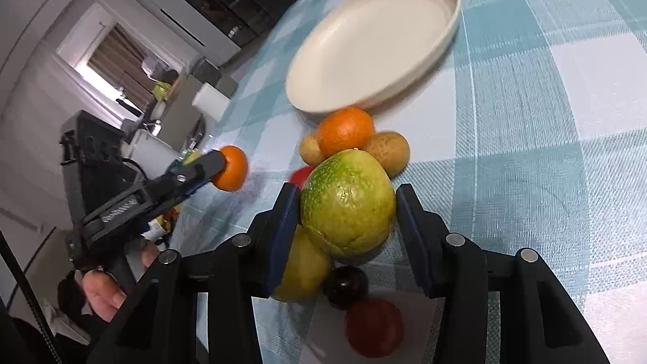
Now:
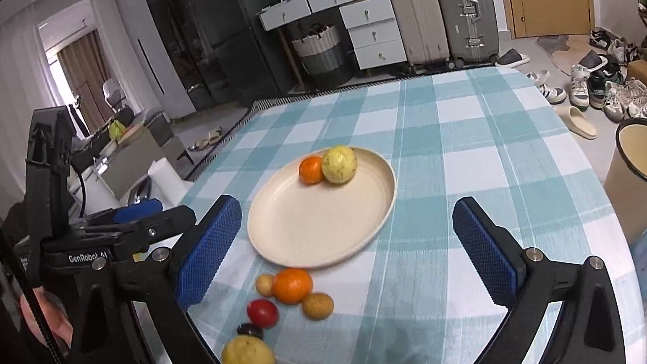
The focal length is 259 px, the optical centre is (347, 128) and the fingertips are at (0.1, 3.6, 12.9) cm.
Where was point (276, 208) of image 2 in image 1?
[319, 64]
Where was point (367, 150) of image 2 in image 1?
out of view
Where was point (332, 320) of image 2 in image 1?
[411, 175]
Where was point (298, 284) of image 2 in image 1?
[350, 125]
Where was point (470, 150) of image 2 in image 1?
out of view
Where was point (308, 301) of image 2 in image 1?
[369, 145]
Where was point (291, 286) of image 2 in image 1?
[341, 130]
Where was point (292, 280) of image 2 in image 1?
[341, 122]
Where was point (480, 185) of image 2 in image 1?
out of view
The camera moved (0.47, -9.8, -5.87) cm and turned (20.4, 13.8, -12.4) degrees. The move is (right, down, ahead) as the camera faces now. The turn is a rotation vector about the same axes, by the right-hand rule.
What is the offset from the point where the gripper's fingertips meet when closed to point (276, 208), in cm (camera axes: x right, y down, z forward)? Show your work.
Match in image 1: (319, 64)
Lens distortion: too large to triangulate
Depth by eye ≈ 35.3 cm
Right of the camera ≈ -10.3 cm
Down from the camera ≈ 11.7 cm
From the fingertips = (right, down, depth) - fingertips = (-10.3, 11.7, 35.3) - (0.1, 3.6, 12.9) = (-10.4, 8.1, 22.4) cm
Is that point where the fingertips would close? no
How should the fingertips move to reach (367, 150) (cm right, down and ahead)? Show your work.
Match in image 1: out of view, so can't triangulate
Depth by eye ≈ 36.9 cm
Right of the camera = (x - centre x) · depth / focal length = (367 - 347) · 36.9 / 259 = 2.8 cm
Down from the camera = (y - centre y) · depth / focal length = (150 - 128) · 36.9 / 259 = 3.1 cm
From the fingertips = (right, down, depth) - fingertips = (2.8, 3.1, 36.9) - (0.1, 3.6, 12.9) = (2.7, -0.5, 24.0) cm
Is that point where the fingertips would close? no
